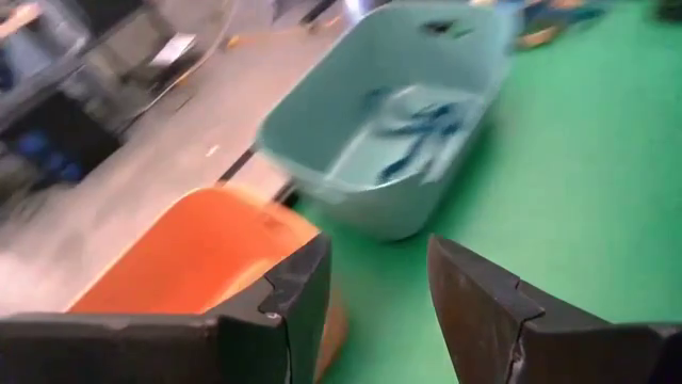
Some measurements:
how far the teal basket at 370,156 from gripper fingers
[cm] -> 34.9
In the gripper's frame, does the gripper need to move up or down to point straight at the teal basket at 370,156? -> down
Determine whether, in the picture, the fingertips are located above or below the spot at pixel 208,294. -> above
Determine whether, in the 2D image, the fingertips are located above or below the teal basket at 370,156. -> below
